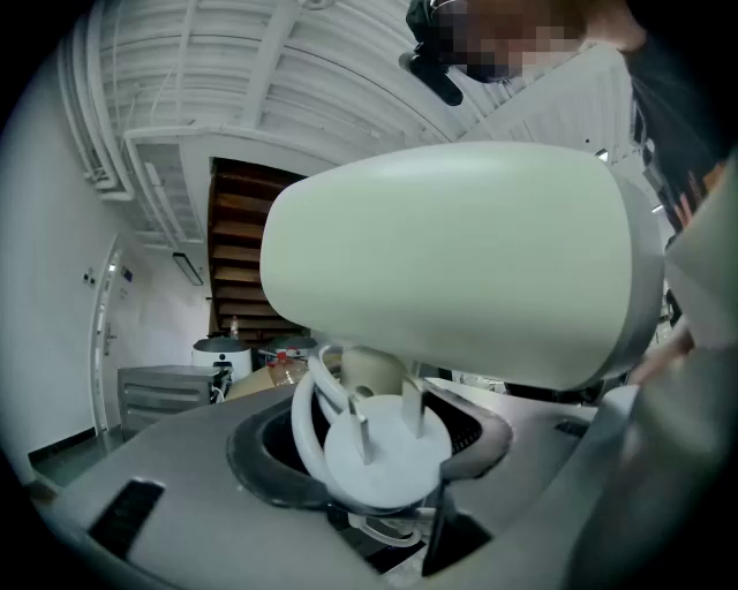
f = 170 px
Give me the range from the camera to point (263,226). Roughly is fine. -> roughly 1.6 m
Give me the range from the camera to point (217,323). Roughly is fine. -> roughly 1.9 m
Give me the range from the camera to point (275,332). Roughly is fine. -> roughly 2.5 m
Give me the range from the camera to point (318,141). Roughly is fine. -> roughly 1.1 m
